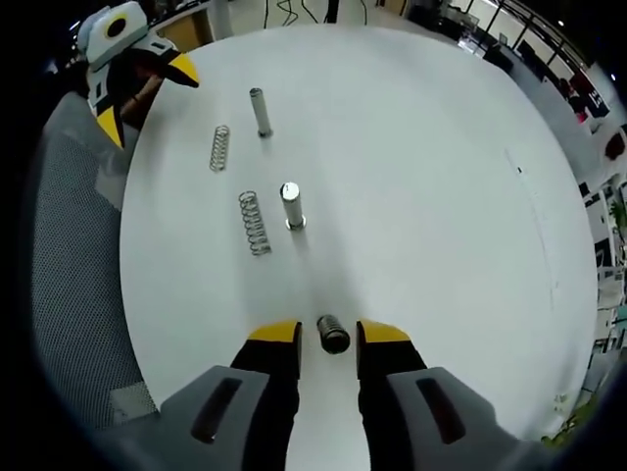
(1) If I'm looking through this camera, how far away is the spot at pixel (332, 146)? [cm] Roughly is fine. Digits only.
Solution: 20
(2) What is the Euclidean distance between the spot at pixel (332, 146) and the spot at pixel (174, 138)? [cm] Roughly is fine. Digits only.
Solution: 20
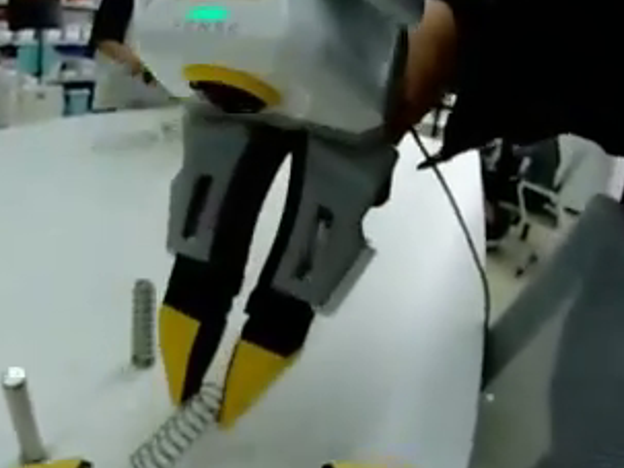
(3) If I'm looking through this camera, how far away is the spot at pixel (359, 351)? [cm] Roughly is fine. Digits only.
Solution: 32
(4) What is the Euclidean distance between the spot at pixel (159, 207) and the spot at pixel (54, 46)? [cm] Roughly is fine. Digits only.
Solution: 394
